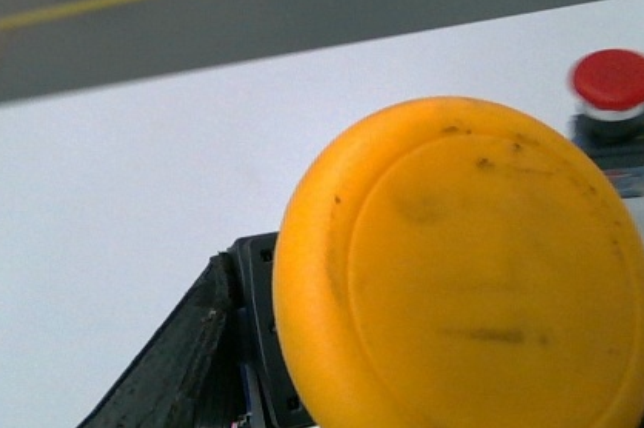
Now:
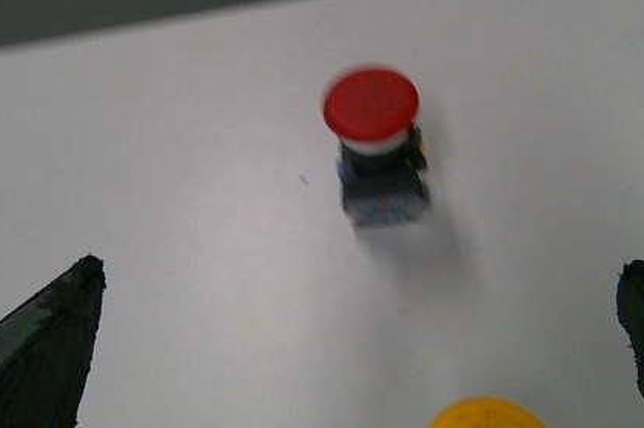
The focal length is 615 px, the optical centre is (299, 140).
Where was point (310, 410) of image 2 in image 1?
hidden
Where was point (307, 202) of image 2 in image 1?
hidden
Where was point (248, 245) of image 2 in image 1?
hidden
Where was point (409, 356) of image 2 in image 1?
hidden
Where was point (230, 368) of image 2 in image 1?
hidden
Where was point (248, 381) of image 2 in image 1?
hidden
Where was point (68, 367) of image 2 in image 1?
on the gripper
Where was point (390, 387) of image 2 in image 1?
hidden
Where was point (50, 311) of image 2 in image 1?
on the gripper
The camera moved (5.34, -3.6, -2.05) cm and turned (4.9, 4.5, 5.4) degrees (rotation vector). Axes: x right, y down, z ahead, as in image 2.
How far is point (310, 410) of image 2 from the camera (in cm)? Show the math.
Match in image 1: hidden, so can't triangulate
Estimated depth: about 31.7 cm
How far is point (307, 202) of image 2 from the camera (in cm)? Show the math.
Match in image 1: hidden, so can't triangulate
Estimated depth: about 39.8 cm
